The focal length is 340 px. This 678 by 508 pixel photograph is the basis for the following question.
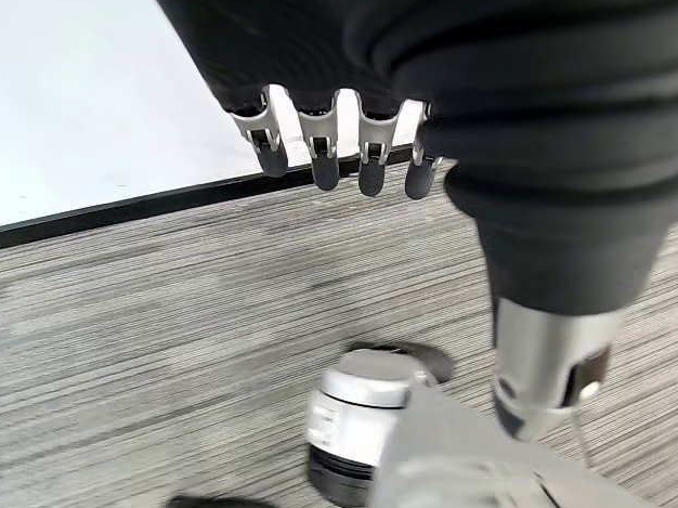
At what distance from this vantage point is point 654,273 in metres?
0.68

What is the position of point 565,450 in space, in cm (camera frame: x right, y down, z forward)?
(39.1, 33.8, 55.9)

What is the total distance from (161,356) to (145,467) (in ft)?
0.49

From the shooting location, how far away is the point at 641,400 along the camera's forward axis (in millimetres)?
606

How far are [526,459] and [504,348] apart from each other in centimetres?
17.6

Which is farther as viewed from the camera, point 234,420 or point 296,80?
point 234,420

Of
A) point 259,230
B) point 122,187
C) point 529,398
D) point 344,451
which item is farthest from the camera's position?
point 259,230

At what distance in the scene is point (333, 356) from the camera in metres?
0.53

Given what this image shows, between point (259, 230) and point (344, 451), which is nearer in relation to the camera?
point (344, 451)

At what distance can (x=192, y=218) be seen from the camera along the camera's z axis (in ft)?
1.80

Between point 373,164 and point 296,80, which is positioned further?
point 373,164

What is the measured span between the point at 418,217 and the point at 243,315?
0.35 m

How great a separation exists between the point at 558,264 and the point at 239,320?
1.697 ft

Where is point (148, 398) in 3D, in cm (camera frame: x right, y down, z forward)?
(-27.1, 20.6, 48.1)

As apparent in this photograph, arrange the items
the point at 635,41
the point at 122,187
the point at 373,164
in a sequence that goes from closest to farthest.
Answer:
the point at 635,41, the point at 373,164, the point at 122,187

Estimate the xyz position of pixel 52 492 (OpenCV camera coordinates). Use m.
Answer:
(-0.379, 0.316, 0.436)

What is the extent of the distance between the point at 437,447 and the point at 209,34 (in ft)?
0.77

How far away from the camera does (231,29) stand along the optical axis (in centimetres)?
6.1

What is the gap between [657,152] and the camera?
4.1cm

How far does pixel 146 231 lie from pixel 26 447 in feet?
1.09

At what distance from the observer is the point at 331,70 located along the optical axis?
0.07m

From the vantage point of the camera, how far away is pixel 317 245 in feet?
1.87

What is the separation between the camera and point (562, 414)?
0.07 metres
